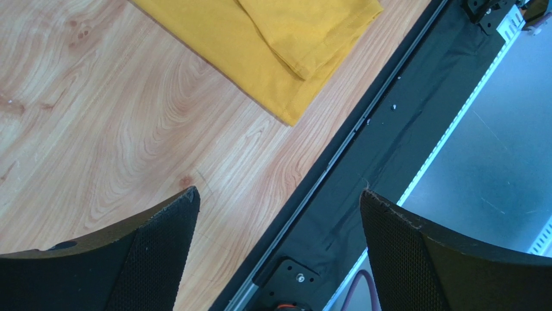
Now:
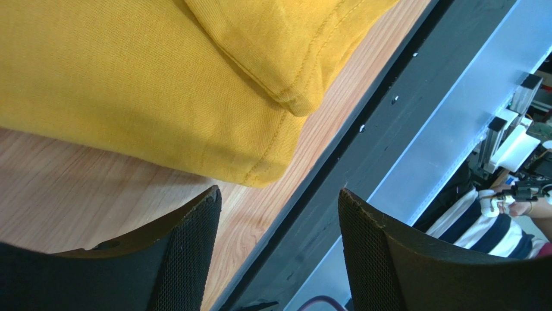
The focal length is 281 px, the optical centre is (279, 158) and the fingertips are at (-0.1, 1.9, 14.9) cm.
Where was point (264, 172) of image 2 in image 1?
[292, 110]
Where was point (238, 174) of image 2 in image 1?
[279, 108]
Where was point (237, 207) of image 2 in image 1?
[284, 140]
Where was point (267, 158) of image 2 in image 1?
[293, 102]
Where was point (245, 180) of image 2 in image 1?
[282, 113]
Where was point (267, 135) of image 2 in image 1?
[293, 90]
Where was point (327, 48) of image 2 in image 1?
[319, 54]
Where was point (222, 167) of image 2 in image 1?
[271, 100]
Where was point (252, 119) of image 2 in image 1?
[285, 81]
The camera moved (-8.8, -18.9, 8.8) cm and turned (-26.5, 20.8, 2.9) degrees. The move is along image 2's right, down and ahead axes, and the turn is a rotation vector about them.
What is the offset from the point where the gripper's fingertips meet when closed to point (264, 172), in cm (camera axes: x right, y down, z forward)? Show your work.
Same point in image 1: (292, 110)
Lens distortion: small
With the camera's turn undone = (292, 110) rotated by (26.5, -20.8, -2.9) degrees = (168, -55)
Shift in y = -55 - 172 = -227 px
Pixels from centre = -55 - 158 = -213 px
Depth = (focal length * move down - pixels from centre * move ahead) / shift = (281 * (-18.9) - (-213) * 8.8) / (-227) = (-5310.9 - (-1874.4)) / (-227) = -3436.5 / (-227) = 15.1 cm
Right of the camera = (x - centre x) * depth / focal length = (264 - 279) * 15.1 / 281 = -0.8 cm
Down from the camera = (y - centre y) * depth / focal length = (172 - 158) * 15.1 / 281 = 0.8 cm
From the fingertips = (right, down, depth) - fingertips = (-0.8, 0.8, 15.1) - (-0.1, 1.9, 14.9) = (-0.7, -1.1, 0.2) cm
Between the fingers? maybe
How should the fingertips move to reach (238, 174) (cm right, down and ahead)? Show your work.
Same point in image 1: (279, 108)
Lens distortion: small
With the camera's turn undone = (279, 108) rotated by (26.5, -20.8, -2.9) degrees = (149, -61)
Shift in y = -61 - 174 = -235 px
Pixels from centre = -61 - 158 = -219 px
Depth = (focal length * move down - pixels from centre * move ahead) / shift = (281 * (-18.9) - (-219) * 8.8) / (-235) = (-5310.9 - (-1927.2)) / (-235) = -3383.7 / (-235) = 14.4 cm
Right of the camera = (x - centre x) * depth / focal length = (238 - 279) * 14.4 / 281 = -2.1 cm
Down from the camera = (y - centre y) * depth / focal length = (174 - 158) * 14.4 / 281 = 0.8 cm
From the fingertips = (right, down, depth) - fingertips = (-2.1, 0.8, 14.4) - (-0.1, 1.9, 14.9) = (-2.0, -1.1, -0.5) cm
Between the fingers? maybe
